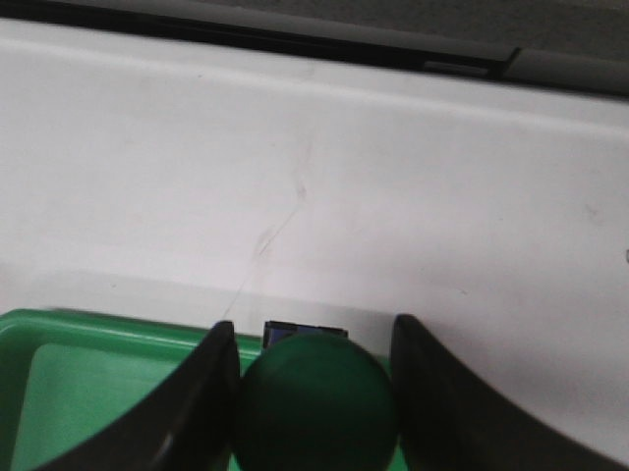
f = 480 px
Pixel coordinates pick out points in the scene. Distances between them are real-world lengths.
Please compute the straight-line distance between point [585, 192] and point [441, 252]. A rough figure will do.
~9cm
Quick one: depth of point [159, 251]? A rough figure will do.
~29cm
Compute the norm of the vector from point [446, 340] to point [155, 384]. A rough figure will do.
~17cm
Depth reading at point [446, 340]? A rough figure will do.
~28cm
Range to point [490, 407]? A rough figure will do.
~8cm
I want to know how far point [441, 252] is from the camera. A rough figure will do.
~29cm
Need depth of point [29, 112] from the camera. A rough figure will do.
~31cm
